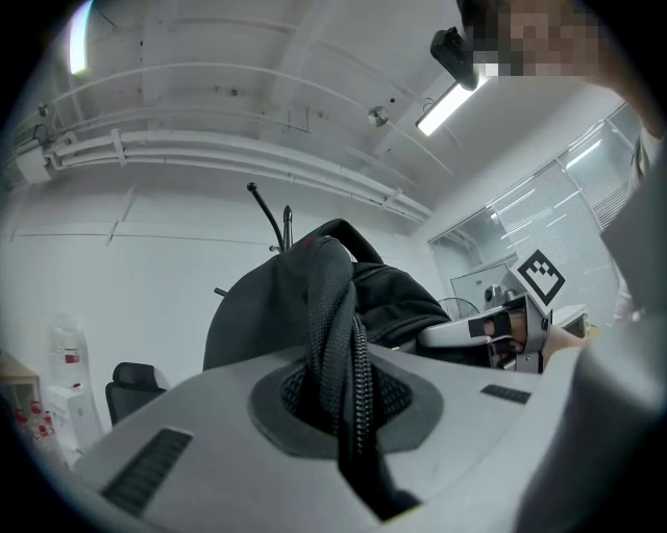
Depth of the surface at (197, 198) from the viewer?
1.16 meters
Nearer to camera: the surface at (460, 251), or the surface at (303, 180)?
the surface at (303, 180)
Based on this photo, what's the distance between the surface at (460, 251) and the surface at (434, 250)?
0.41 meters
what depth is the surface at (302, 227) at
1.62 meters
